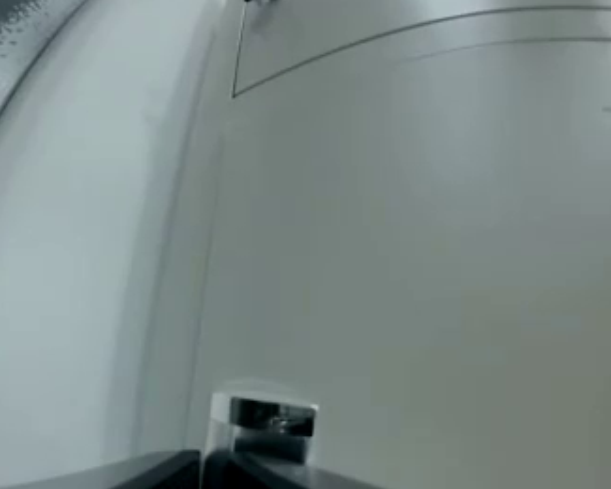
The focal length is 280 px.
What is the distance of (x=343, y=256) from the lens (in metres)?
0.106

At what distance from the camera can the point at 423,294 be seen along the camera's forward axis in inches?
3.53

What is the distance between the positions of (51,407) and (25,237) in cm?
7.9

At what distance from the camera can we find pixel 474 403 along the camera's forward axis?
0.071 meters

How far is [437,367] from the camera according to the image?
7.9 centimetres

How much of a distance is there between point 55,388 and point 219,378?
0.255 feet

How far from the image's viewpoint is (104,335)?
113 millimetres

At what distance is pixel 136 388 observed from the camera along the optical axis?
0.119m

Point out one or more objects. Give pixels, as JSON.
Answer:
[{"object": "handle", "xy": [256, 422]}]

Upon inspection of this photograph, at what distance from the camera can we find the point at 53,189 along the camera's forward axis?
0.105m

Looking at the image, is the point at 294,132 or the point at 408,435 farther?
the point at 294,132

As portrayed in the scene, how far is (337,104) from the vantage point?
14.0cm

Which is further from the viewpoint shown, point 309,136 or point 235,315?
point 309,136

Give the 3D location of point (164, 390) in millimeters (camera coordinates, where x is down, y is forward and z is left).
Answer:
(67, 108, 63)

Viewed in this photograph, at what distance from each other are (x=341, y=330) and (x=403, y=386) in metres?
0.026

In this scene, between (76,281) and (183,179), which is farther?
(183,179)

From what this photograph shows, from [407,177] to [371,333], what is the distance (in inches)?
2.29

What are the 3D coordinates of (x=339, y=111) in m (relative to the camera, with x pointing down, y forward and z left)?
(-0.062, 0.138, -0.018)
